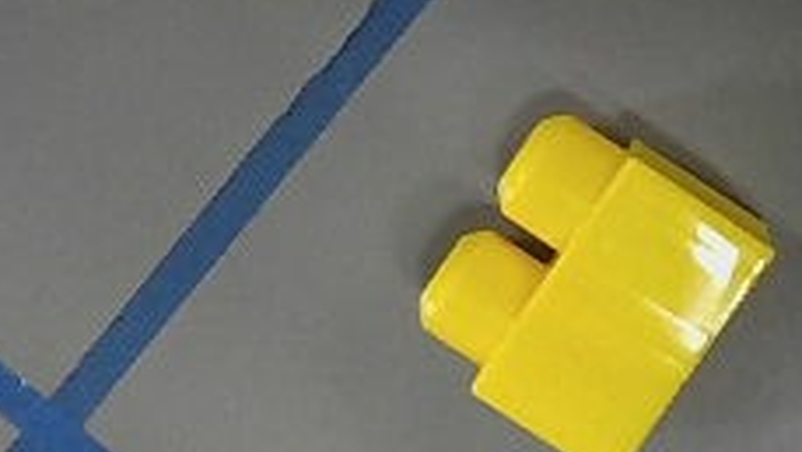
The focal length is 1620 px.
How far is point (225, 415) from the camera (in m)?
0.363
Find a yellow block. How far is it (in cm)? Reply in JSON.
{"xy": [583, 341], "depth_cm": 34.4}
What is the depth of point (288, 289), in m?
0.360
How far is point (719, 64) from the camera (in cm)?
35.3
